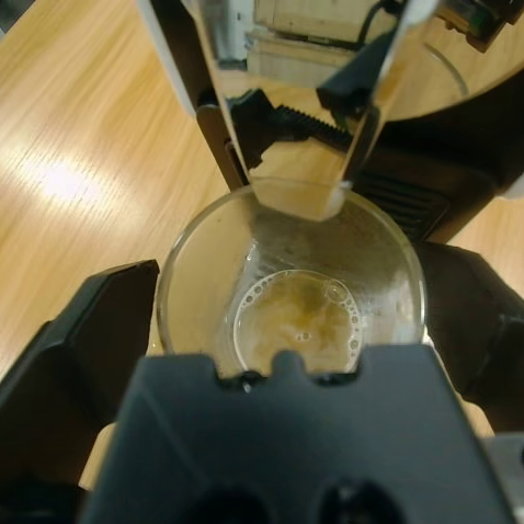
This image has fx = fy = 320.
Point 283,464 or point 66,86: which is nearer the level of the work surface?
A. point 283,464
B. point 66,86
B

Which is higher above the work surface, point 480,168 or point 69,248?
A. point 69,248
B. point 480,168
B

